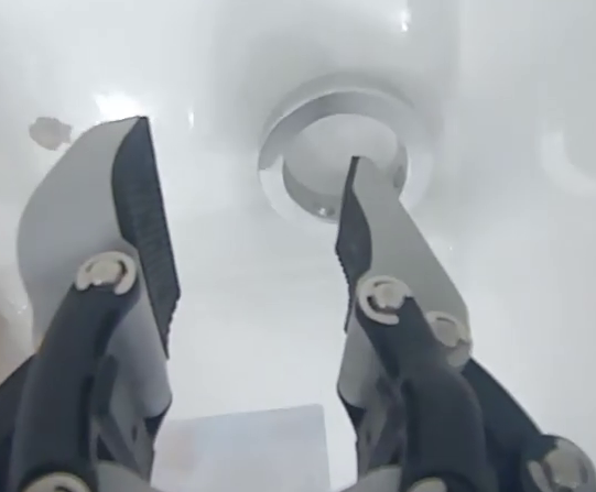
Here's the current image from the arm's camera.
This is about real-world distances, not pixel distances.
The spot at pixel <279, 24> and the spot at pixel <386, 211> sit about 62 millimetres from each other.
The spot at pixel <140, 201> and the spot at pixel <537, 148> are 122 millimetres apart.
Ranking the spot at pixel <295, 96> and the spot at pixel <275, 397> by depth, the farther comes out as the spot at pixel <275, 397>.
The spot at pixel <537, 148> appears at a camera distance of 167 millimetres.
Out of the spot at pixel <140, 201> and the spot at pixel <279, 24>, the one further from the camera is the spot at pixel <279, 24>.
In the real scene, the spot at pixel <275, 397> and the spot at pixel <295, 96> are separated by 127 millimetres, point to point.
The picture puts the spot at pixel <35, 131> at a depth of 150 millimetres.
